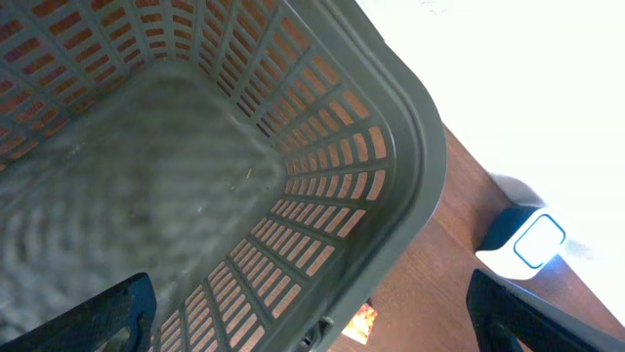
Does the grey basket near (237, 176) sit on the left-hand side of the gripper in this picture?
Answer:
yes
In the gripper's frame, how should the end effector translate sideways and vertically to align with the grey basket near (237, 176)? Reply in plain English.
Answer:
The in-plane displacement from the gripper axis to the grey basket near (237, 176) amounts to 10.1 cm left and 11.2 cm down.
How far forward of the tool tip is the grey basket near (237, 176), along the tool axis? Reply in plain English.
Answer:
The forward offset of the grey basket near (237, 176) from the gripper's fingertips along the gripper's pointing direction is 30.7 cm.
